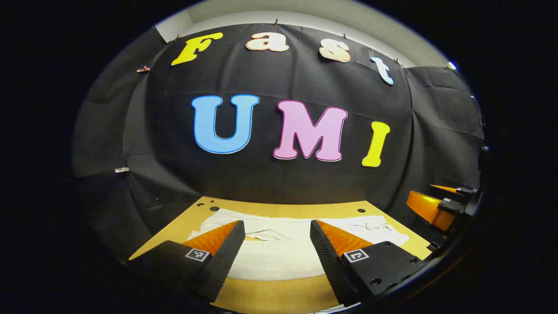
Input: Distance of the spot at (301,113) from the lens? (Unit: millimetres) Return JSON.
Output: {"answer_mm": 582}
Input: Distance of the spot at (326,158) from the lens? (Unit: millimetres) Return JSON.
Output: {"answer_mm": 649}
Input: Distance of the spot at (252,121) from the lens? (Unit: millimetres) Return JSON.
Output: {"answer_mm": 586}
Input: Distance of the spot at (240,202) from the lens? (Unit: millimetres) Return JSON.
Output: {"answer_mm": 748}
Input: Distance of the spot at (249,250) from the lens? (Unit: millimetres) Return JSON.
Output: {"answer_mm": 384}
